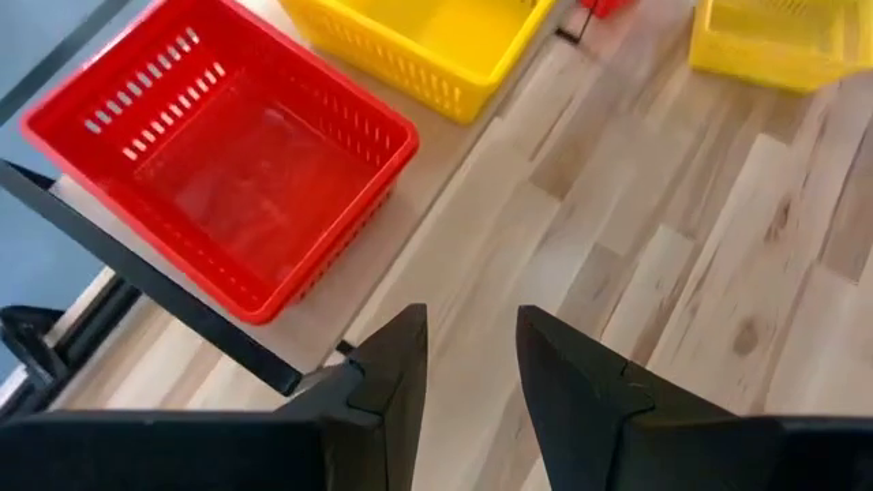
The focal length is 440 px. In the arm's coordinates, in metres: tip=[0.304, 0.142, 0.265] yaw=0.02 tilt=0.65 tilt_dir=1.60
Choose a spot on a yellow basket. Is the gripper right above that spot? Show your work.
Yellow basket: pixel (386, 36)
Going straight down, the gripper lands at: (455, 369)
Gap right in the picture ≈ -0.038 m
Gap up in the picture ≈ 0.158 m
Picture right, in the arm's axes = (cos(yaw), sin(yaw)) = (cos(0.02), sin(0.02)) = (1.000, 0.020)
Picture up, in the arm's axes = (-sin(yaw), cos(yaw)) = (-0.020, 1.000)
Move = gap right × picture right + gap up × picture up = -0.038 × (1.000, 0.020) + 0.158 × (-0.020, 1.000) = (-0.041, 0.157) m
Target = tip + move = (0.304, 0.142) + (-0.041, 0.157) = (0.263, 0.299) m
Length of the move = √((-0.041)² + 0.157²) = 0.162 m
Lined up (within 0.02 m)? 0.162 ≥ 0.02, so no
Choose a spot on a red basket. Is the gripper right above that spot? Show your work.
Red basket: pixel (235, 149)
Going straight down, the gripper lands at: (455, 369)
Gap right in the picture ≈ -0.136 m
Gap up in the picture ≈ 0.123 m
Picture right, in the arm's axes = (cos(yaw), sin(yaw)) = (cos(0.02), sin(0.02)) = (1.000, 0.020)
Picture up, in the arm's axes = (-sin(yaw), cos(yaw)) = (-0.020, 1.000)
Move = gap right × picture right + gap up × picture up = -0.136 × (1.000, 0.020) + 0.123 × (-0.020, 1.000) = (-0.138, 0.120) m
Target = tip + move = (0.304, 0.142) + (-0.138, 0.120) = (0.166, 0.262) m
Length of the move = √((-0.138)² + 0.120²) = 0.183 m
Lined up (within 0.02 m)? 0.183 ≥ 0.02, so no
